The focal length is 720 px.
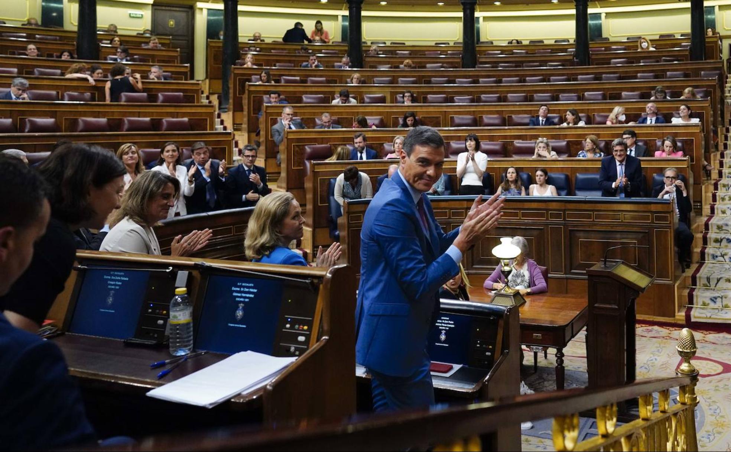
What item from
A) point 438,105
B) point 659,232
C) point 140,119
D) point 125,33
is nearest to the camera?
point 659,232

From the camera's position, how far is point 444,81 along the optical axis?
11.2 m

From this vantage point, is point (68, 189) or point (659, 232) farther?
point (659, 232)

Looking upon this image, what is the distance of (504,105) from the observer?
30.7 feet

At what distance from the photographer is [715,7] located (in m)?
15.8

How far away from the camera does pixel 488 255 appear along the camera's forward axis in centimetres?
587

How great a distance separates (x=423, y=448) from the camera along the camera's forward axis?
1491 millimetres

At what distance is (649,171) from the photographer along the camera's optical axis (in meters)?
6.54

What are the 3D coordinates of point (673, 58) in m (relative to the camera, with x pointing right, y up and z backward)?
(5.48, 2.98, -12.76)

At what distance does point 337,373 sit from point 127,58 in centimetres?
1016

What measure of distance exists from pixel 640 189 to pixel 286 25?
1201 cm

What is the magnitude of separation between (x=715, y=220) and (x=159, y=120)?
224 inches

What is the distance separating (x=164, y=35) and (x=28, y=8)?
267 centimetres

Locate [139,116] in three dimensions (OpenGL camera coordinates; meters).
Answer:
(-2.44, 1.19, -7.76)

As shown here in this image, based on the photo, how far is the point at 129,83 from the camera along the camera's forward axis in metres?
8.20

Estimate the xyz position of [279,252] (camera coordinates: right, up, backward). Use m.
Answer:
(-0.28, -0.08, -2.33)

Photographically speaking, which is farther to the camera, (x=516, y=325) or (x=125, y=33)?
(x=125, y=33)

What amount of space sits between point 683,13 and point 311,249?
43.1 feet

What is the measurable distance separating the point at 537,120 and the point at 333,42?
840cm

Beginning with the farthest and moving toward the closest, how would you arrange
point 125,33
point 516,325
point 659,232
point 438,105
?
point 125,33 > point 438,105 > point 659,232 > point 516,325

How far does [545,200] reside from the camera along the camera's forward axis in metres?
5.76

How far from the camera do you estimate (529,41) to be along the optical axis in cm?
1705

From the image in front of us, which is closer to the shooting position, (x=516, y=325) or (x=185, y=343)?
(x=185, y=343)
